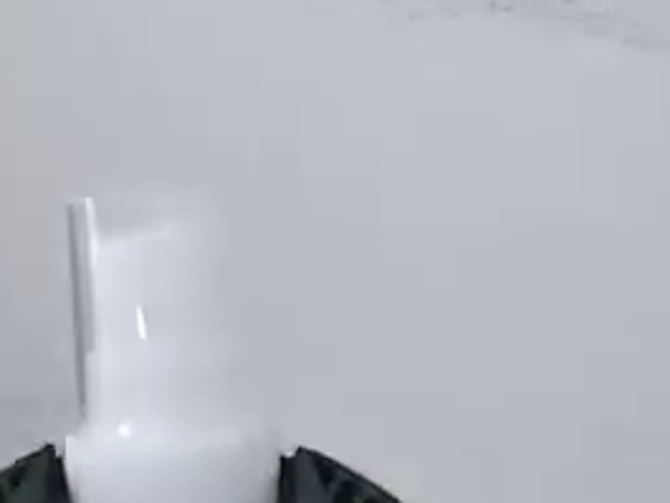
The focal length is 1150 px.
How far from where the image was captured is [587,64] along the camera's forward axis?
0.403 m

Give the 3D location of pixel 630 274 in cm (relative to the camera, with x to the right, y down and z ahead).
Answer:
(10.5, 0.8, 41.8)

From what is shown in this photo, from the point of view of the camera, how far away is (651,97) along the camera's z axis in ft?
1.287

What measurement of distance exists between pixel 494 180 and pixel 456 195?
0.062ft

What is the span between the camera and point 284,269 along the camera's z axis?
536 millimetres

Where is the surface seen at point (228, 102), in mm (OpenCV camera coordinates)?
(-49, -68, 522)

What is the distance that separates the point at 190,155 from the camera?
1.812ft

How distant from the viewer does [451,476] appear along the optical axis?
507mm

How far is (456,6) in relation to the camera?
0.428m

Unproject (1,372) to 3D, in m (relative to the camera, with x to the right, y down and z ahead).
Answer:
(-0.225, 0.082, 0.759)

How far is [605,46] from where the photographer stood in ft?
1.302

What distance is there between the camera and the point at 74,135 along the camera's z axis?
23.97 inches

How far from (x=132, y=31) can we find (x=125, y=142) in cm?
6.2

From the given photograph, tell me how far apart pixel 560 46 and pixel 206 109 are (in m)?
0.187

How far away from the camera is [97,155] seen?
1.974 ft

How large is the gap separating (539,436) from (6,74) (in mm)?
355

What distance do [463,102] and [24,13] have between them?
27.4 cm

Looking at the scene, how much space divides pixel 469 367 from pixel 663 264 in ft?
0.336
